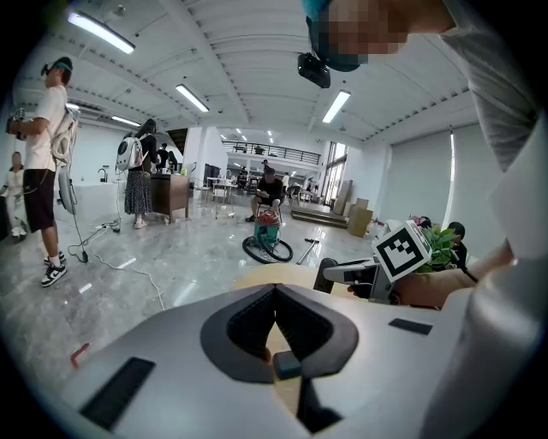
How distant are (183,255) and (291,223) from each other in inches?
94.94

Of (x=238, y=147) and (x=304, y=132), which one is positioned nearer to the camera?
(x=304, y=132)

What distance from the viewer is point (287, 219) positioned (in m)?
3.346

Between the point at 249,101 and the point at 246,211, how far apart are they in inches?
115.45

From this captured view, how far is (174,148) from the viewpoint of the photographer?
15.113 ft

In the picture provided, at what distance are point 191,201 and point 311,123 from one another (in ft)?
13.704

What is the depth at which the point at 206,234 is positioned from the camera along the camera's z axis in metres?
1.665

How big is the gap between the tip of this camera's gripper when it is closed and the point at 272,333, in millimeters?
212

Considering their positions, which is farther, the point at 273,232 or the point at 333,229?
the point at 333,229

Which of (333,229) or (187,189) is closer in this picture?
(187,189)

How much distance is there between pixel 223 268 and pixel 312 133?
13.927 feet

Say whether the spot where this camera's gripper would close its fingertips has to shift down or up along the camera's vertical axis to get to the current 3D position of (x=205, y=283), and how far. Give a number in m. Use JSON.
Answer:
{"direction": "down", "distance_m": 0.412}

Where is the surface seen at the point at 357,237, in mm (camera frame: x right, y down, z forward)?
(2170, 401, 2960)

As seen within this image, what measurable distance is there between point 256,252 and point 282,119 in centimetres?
395.1

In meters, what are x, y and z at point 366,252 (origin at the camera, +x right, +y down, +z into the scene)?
(1.715, 0.566, 2.024)

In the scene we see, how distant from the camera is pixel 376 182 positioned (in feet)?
9.412

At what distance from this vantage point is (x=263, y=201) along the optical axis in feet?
8.315

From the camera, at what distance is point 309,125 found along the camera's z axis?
10.117 ft

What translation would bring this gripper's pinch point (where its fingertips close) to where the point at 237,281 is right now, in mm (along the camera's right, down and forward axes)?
(-114, 129, 254)

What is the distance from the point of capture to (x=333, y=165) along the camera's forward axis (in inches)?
178.83

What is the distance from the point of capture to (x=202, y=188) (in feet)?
10.561

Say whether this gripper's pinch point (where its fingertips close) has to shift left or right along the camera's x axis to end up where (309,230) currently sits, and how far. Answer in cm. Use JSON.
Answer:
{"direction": "right", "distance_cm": 80.5}

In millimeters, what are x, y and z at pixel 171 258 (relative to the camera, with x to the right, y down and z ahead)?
(-942, 347, 1009)

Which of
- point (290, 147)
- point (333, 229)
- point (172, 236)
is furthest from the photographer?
point (290, 147)

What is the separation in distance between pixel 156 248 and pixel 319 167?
5.293 meters

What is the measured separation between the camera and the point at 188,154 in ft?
13.290

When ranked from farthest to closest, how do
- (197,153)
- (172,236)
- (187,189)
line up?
(197,153), (187,189), (172,236)
